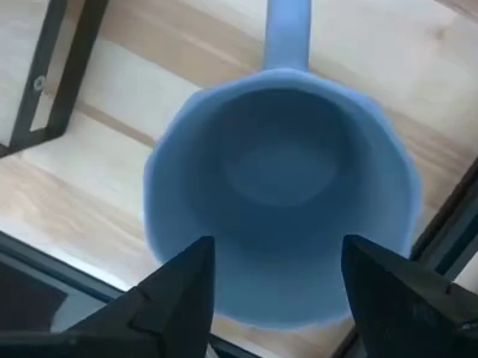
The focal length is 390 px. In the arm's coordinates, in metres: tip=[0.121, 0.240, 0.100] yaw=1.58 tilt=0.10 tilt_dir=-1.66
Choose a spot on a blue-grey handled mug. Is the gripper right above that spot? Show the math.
Blue-grey handled mug: at (281, 173)
Spot straight below the gripper: (280, 155)
Gap right in the picture ≈ 0.001 m
Gap up in the picture ≈ -0.009 m
Picture right, in the arm's axes = (cos(yaw), sin(yaw)) = (cos(1.58), sin(1.58)) = (-0.009, 1.000)
Picture up, in the arm's axes = (-sin(yaw), cos(yaw)) = (-1.000, -0.009)
Move = gap right × picture right + gap up × picture up = 0.001 × (-0.009, 1.000) + (-0.009) × (-1.000, -0.009) = (0.009, 0.001) m
New position = tip + move = (0.121, 0.240) + (0.009, 0.001) = (0.130, 0.241) m
Distance to move = √(0.009² + 0.001²) = 0.009 m
Lined up (within 0.02 m)? 0.009 < 0.02, so yes
